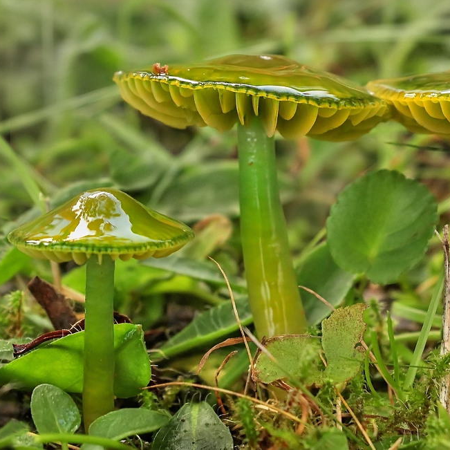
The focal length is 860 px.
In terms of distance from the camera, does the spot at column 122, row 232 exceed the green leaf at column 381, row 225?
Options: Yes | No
No
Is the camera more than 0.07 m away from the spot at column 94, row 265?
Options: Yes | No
Yes
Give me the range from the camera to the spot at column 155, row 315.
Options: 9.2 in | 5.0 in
5.0 in
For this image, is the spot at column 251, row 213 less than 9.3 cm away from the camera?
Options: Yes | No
No
